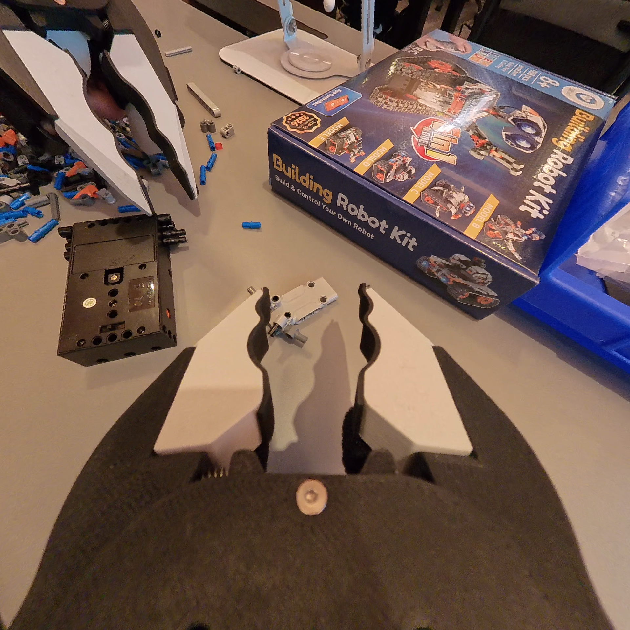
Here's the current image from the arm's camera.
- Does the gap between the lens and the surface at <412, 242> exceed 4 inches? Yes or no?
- Yes
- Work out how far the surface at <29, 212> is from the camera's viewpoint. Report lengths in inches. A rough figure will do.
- 9 inches
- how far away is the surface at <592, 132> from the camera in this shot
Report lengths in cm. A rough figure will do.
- 25 centimetres
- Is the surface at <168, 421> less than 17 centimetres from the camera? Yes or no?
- Yes
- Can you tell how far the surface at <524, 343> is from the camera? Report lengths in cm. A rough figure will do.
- 21 centimetres
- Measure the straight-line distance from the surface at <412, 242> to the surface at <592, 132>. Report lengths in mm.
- 232 millimetres
